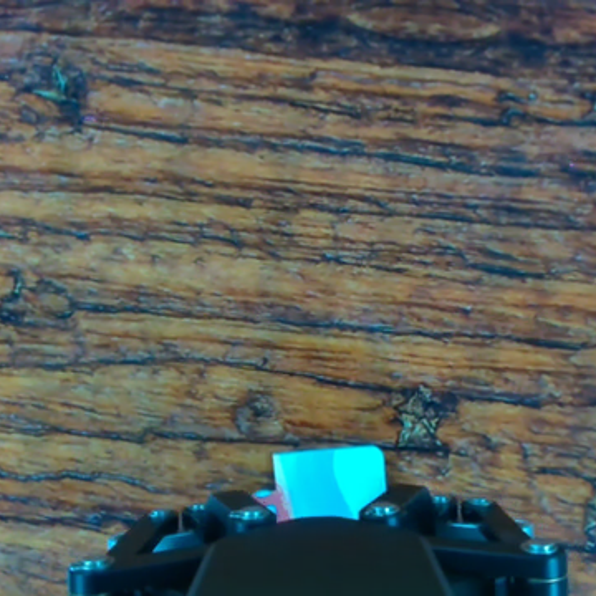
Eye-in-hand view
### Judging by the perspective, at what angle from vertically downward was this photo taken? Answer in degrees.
2°.

